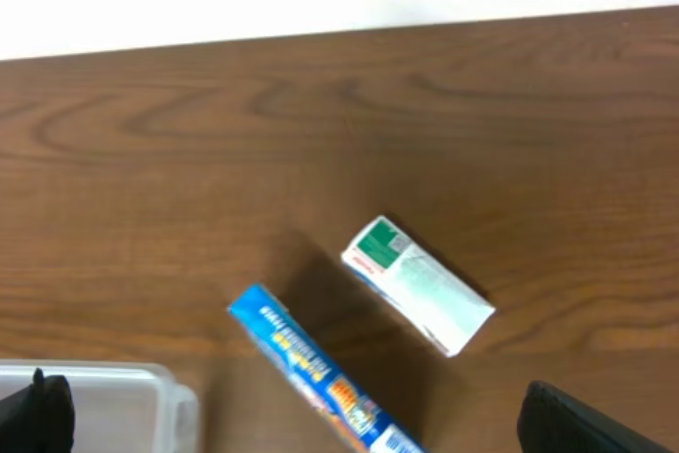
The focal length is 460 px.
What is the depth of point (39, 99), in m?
0.506
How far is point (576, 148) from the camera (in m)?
0.418
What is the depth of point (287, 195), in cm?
43.4
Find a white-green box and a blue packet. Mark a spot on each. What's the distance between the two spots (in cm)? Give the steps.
White-green box: pixel (419, 284), depth ≈ 36.2 cm
Blue packet: pixel (333, 392), depth ≈ 27.2 cm
Offset across the image ≈ 9.6 cm
Depth offset = 36.2 - 27.2 = 9.0 cm
Straight-line distance = sqrt(offset across the image^2 + depth offset^2) = sqrt(9.6^2 + 9.0^2) = 13.2 cm
